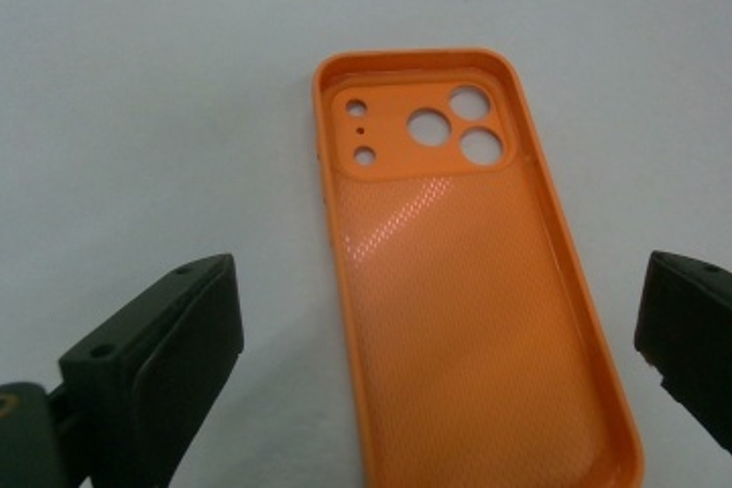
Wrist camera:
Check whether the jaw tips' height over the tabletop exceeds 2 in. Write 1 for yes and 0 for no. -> 0
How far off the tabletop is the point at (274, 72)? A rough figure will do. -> It's 0 in up.
